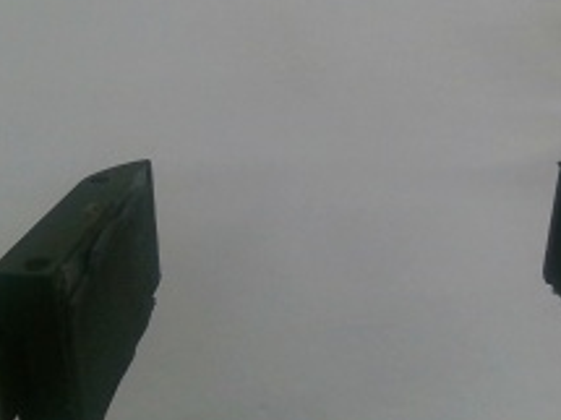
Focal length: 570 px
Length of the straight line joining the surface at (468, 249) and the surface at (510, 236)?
1.8cm

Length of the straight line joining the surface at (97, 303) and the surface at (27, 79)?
17.2cm

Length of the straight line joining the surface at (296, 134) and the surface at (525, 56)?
13.4cm

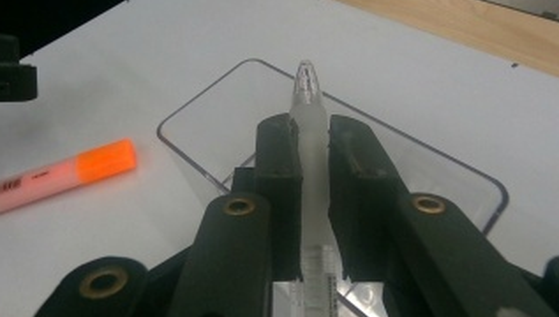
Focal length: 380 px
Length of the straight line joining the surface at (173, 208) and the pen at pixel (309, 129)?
18.6cm

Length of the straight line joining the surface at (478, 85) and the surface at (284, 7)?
20.9cm

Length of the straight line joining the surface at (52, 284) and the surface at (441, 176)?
25.6cm

